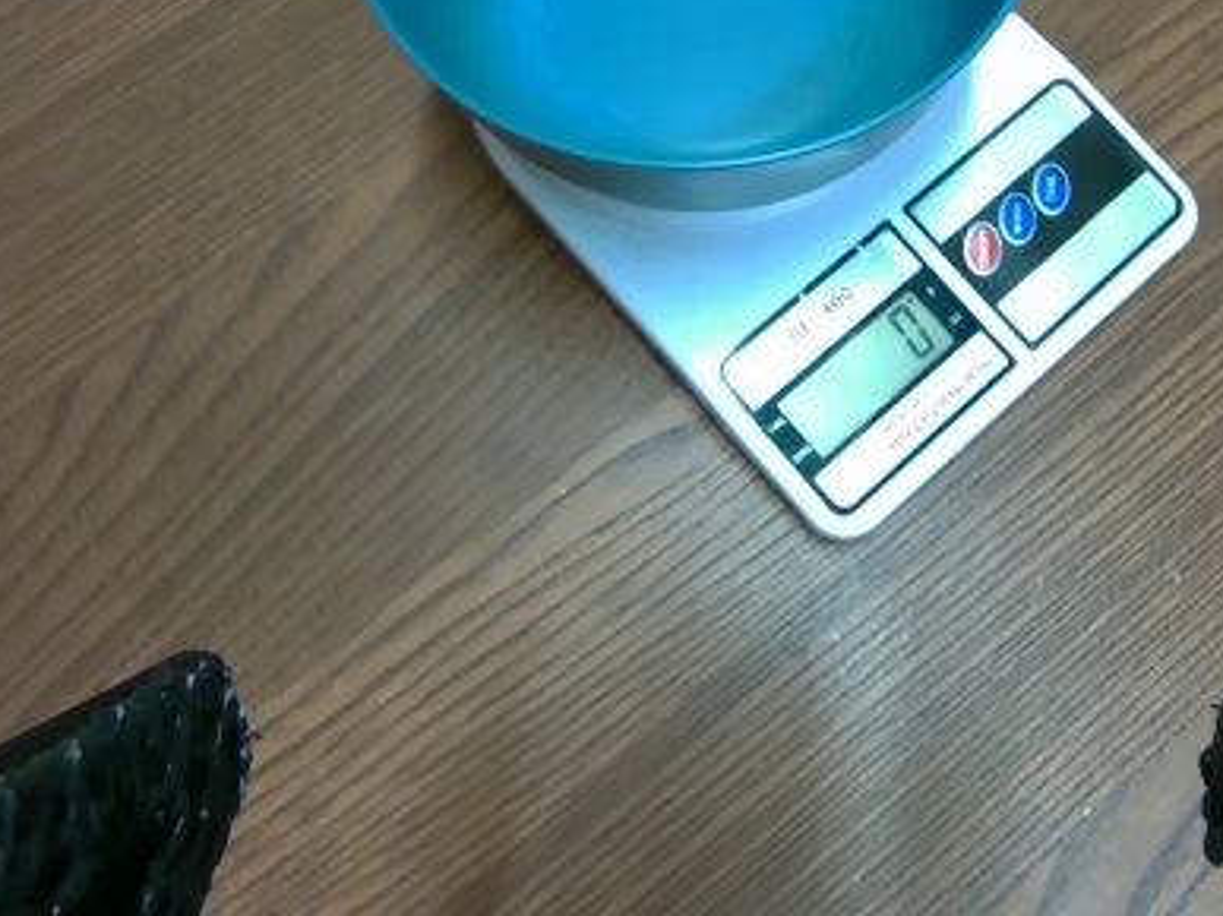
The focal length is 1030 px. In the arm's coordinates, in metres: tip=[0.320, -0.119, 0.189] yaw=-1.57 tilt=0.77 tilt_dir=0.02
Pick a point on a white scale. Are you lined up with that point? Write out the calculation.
White scale: pixel (857, 311)
Where the gripper would land if lowered straight down: (757, 696)
Gap right in the picture: about 0.029 m
Gap up in the picture: about 0.104 m
Picture right, in the arm's axes = (cos(yaw), sin(yaw)) = (cos(-1.57), sin(-1.57)) = (0.001, -1.000)
Picture up, in the arm's axes = (-sin(yaw), cos(yaw)) = (1.000, 0.001)
Move = gap right * picture right + gap up * picture up = 0.029 * (0.001, -1.000) + 0.104 * (1.000, 0.001) = (0.104, -0.029) m
New position = tip + move = (0.320, -0.119) + (0.104, -0.029) = (0.424, -0.148) m
Distance to move = sqrt(0.104^2 + (-0.029)^2) = 0.108 m
Lined up (within 0.02 m)? 0.108 >= 0.02, so no
